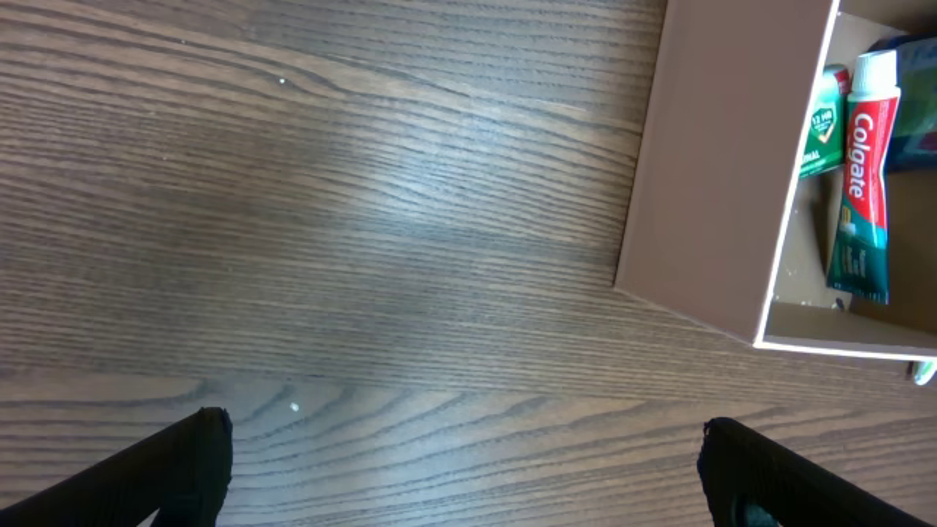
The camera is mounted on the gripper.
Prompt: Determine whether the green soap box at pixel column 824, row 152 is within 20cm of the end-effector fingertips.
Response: no

